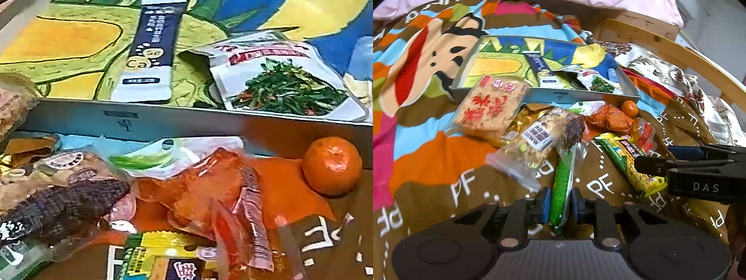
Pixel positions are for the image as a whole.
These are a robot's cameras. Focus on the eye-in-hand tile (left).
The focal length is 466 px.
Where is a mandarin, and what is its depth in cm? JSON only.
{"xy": [333, 165], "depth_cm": 24.6}
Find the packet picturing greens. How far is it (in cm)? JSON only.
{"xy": [282, 83], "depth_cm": 31.7}
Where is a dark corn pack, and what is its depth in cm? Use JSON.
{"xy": [71, 207], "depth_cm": 23.0}
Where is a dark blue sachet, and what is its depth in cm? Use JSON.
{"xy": [148, 58], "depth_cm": 36.3}
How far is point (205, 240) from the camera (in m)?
0.220
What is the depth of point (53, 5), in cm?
47.0
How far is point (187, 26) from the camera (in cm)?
41.7
